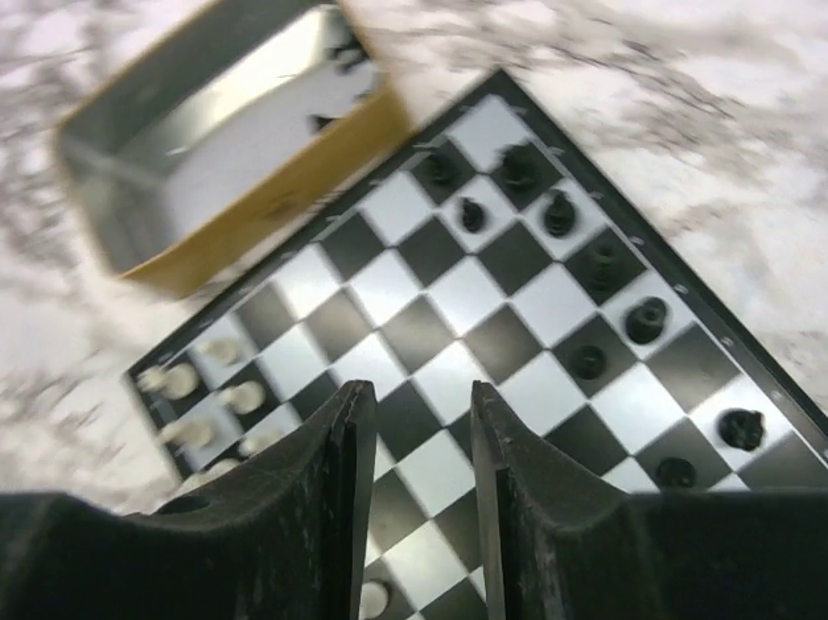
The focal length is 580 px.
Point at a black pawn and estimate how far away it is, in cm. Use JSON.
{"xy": [740, 422], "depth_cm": 25.3}
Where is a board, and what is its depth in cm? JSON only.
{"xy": [518, 289], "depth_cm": 29.1}
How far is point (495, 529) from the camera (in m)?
0.100
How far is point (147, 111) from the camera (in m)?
0.363
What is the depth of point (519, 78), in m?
0.327
